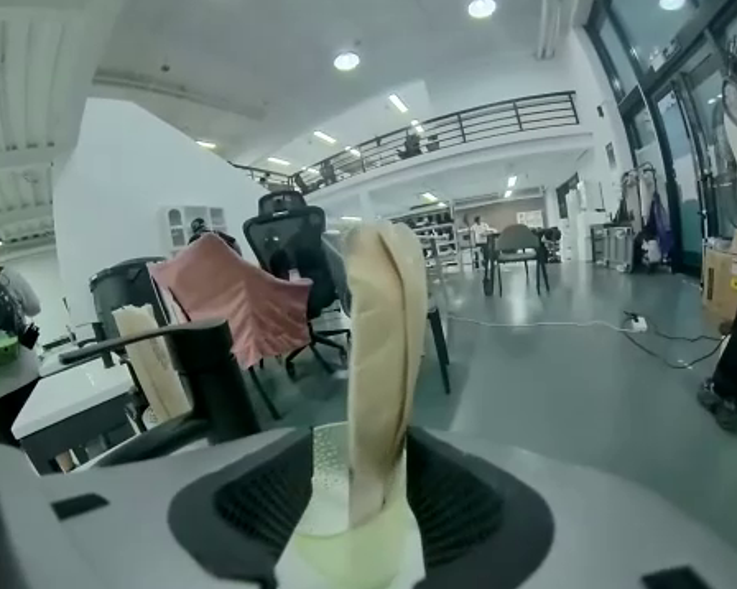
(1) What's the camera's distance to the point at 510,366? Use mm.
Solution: Approximately 1194 mm
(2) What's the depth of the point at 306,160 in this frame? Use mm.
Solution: Approximately 7905 mm
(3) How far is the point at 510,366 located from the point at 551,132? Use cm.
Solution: Approximately 522.8 cm
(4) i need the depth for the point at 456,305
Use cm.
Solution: Approximately 262.7 cm
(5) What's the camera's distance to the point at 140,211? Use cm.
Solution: Approximately 233.1 cm
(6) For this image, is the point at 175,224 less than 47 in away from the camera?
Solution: Nope
